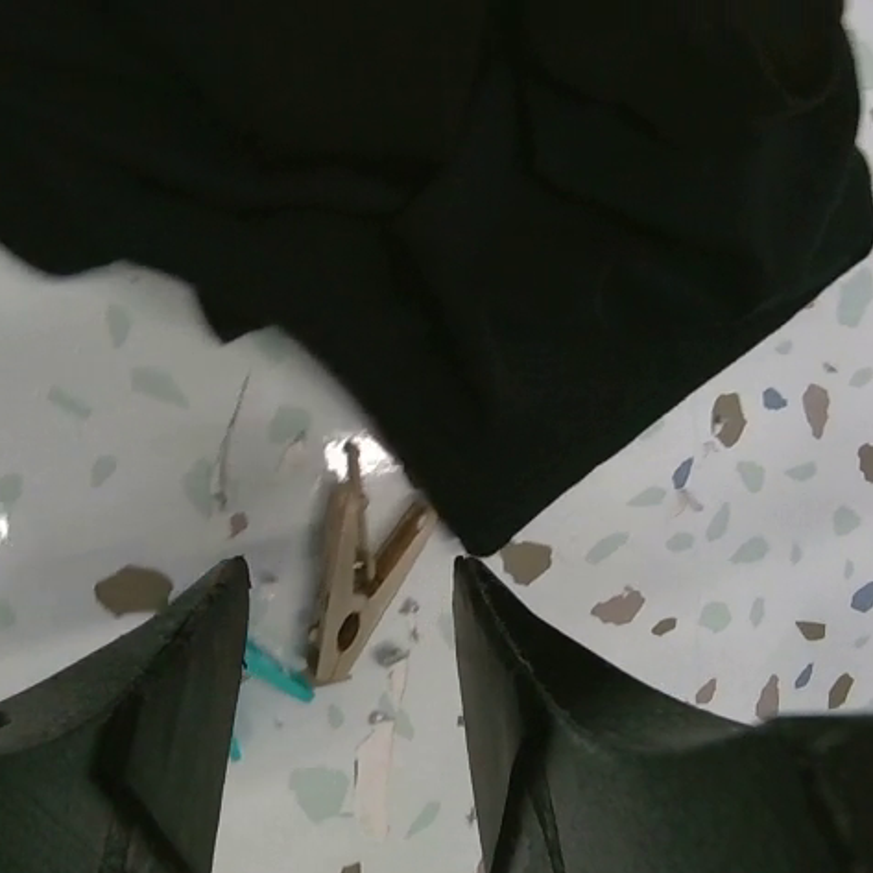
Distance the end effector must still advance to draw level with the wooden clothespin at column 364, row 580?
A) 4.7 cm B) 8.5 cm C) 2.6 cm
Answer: C)
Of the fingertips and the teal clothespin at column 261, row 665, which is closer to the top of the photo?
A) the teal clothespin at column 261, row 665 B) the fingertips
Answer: B)
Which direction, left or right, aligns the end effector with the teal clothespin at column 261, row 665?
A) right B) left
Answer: B)
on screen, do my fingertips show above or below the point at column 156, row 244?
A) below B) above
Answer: A)
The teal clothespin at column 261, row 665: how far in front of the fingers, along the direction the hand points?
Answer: 0.6 cm
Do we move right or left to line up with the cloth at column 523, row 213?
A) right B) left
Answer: A)
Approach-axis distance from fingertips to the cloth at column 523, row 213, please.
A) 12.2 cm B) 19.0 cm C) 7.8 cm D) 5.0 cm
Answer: C)
